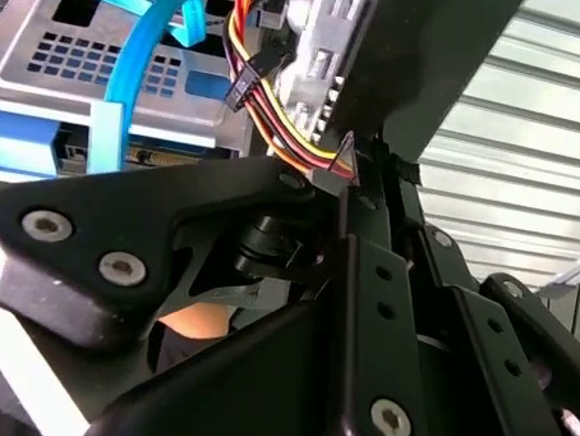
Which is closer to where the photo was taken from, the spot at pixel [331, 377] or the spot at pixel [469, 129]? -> The spot at pixel [331, 377].
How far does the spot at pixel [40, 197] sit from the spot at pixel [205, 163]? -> 0.034 m.
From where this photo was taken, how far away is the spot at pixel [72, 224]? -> 0.077 m.
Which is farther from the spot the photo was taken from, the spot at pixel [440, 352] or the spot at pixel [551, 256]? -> The spot at pixel [551, 256].
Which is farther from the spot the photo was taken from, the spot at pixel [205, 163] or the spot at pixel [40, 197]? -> The spot at pixel [205, 163].
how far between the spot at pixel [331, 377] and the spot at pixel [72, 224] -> 0.044 m.
